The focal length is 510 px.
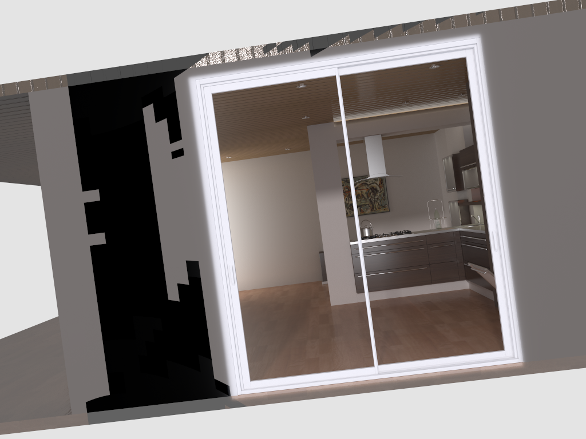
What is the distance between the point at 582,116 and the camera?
3980 mm

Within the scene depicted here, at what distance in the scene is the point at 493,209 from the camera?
408 cm

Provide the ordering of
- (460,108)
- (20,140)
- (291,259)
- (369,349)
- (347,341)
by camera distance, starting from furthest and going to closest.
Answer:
(291,259) → (460,108) → (20,140) → (347,341) → (369,349)

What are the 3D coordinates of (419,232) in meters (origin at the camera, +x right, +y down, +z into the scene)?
(1.86, 0.20, 7.50)

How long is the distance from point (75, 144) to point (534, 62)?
3.75m

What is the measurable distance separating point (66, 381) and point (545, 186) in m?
4.93

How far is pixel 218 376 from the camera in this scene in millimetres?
4149

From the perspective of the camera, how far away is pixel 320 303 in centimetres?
783

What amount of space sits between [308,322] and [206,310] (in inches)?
106

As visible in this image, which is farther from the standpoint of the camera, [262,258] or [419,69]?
[262,258]

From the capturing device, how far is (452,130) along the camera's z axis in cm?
850

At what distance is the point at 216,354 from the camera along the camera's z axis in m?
4.15

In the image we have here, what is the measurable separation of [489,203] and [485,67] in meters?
1.07

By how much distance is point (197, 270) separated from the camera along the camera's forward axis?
415 cm

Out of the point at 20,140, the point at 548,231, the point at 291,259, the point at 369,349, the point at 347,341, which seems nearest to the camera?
the point at 548,231

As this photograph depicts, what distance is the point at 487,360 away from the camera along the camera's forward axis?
408 centimetres

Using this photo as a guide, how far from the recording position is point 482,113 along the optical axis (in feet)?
13.3

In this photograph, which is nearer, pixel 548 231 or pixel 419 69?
pixel 548 231

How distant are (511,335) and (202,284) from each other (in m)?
2.52

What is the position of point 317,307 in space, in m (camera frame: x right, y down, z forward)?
(0.36, 1.31, 7.53)

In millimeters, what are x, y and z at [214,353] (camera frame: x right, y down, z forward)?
(-639, 1097, 4150)

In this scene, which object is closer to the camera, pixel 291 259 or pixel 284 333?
pixel 284 333

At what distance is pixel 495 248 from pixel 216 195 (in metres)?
2.29
